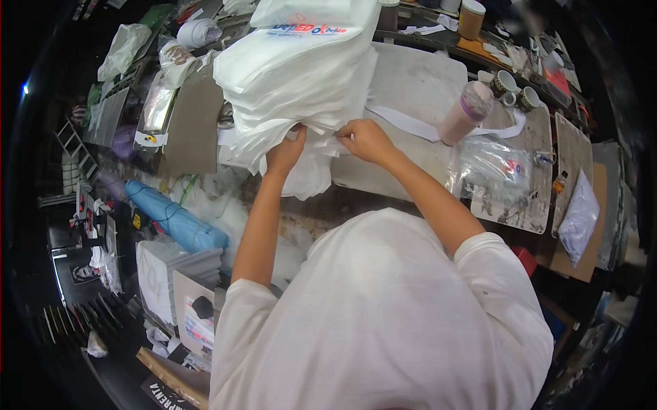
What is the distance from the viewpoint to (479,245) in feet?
0.901

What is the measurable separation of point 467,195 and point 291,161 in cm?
53.1

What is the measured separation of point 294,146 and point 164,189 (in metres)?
2.230

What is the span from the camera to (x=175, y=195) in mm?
1730

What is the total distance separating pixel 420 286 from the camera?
0.228m

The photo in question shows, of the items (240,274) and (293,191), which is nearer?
(240,274)

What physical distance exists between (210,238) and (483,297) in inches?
69.15

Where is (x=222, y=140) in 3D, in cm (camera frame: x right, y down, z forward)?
(-40.7, -23.1, 71.1)

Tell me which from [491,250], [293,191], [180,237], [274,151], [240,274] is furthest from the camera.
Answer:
[180,237]

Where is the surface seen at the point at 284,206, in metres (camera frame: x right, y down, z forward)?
(-0.333, 0.046, 1.542)

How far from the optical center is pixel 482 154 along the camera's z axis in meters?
0.513

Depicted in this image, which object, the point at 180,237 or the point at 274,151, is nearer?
the point at 274,151

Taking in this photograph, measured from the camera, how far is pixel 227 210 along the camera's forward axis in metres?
1.609

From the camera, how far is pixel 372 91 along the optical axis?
0.603 m

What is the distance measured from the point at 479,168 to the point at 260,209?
605mm

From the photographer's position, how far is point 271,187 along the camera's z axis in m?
0.408

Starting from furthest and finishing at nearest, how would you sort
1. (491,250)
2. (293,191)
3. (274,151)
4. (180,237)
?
(180,237)
(293,191)
(274,151)
(491,250)

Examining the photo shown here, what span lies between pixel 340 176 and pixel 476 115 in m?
0.419

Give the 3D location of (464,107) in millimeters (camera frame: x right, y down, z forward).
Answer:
(292, -202, 356)

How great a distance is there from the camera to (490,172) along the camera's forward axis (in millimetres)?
502

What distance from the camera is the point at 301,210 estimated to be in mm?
1506

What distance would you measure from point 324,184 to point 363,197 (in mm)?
966

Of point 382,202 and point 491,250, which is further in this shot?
point 382,202
